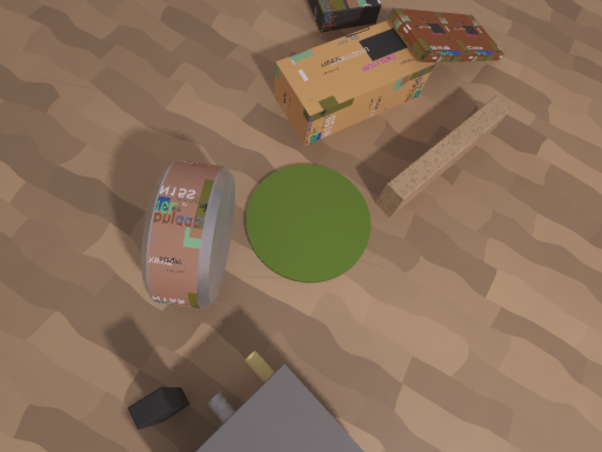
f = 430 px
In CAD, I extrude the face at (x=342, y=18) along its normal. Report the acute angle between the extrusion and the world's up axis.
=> 90 degrees
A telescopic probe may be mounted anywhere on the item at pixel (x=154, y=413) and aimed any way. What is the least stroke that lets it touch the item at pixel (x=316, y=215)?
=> 92 millimetres
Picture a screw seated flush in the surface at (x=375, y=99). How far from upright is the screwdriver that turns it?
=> 90 degrees
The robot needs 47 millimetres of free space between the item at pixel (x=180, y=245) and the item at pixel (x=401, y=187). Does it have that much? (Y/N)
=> Y
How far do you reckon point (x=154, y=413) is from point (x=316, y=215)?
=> 164 millimetres
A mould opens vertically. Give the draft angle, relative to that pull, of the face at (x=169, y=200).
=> 88 degrees
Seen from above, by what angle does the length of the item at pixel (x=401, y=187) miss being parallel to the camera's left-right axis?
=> 41 degrees
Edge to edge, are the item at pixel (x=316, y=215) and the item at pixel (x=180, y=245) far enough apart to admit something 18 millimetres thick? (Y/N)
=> N
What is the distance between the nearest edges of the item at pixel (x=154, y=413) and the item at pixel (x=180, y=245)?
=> 43 millimetres
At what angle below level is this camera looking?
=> 69 degrees
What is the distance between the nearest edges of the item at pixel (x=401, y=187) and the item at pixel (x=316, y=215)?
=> 8 millimetres
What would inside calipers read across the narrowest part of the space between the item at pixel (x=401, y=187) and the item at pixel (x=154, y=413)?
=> 182 millimetres
